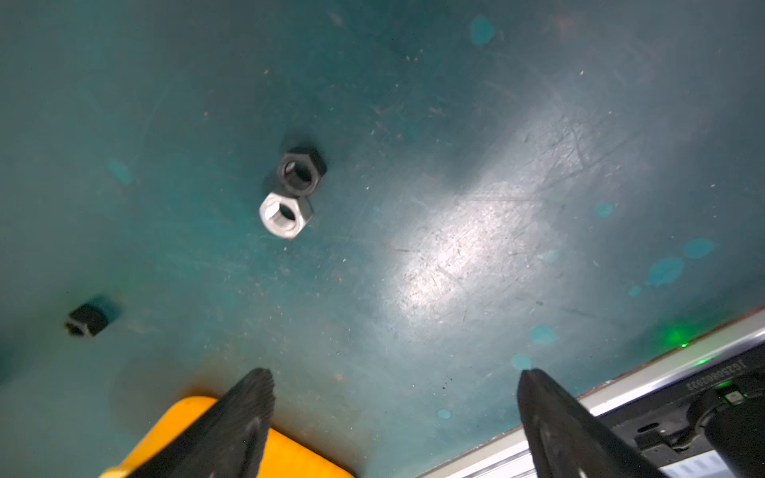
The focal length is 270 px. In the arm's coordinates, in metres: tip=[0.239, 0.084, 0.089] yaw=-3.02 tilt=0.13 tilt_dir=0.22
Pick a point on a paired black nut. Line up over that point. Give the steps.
Paired black nut: pixel (301, 170)
Where the gripper would land: (404, 261)
Error right in the image ≈ -0.056 m
Error up in the image ≈ 0.052 m
Image right, in the arm's axes = (cos(yaw), sin(yaw)) = (cos(-3.02), sin(-3.02)) = (-0.993, -0.121)
Image up, in the arm's axes = (-sin(yaw), cos(yaw)) = (0.121, -0.993)
Move = error right × image right + error up × image up = -0.056 × (-0.993, -0.121) + 0.052 × (0.121, -0.993) = (0.062, -0.045) m
Target = tip + move = (0.239, 0.084) + (0.062, -0.045) = (0.301, 0.039) m
Length of the move = √(0.062² + (-0.045)²) = 0.077 m
Already lined up (within 0.02 m)? 0.077 ≥ 0.02, so no
